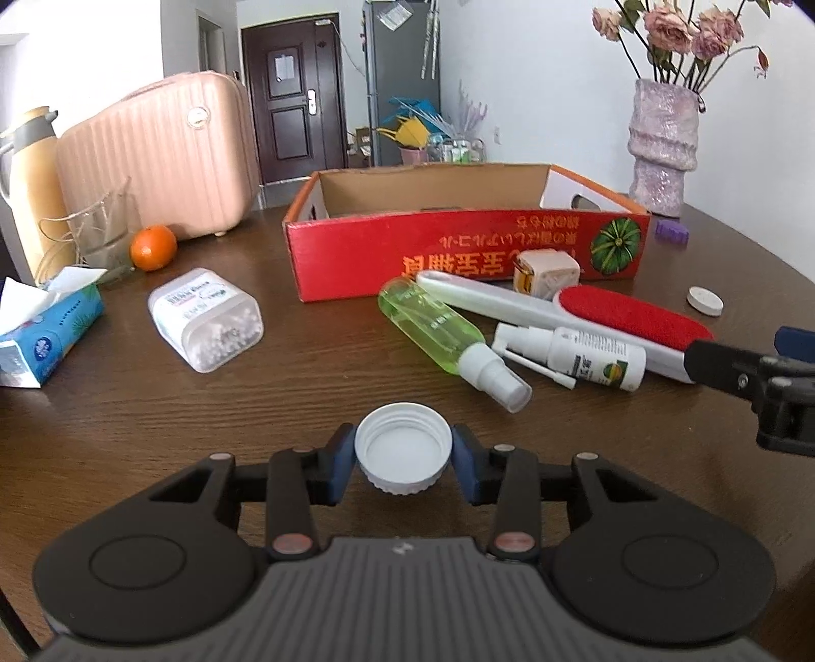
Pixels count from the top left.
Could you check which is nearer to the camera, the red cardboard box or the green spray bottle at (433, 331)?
the green spray bottle
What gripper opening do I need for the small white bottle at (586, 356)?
33 millimetres
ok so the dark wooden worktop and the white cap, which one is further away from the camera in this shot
the dark wooden worktop
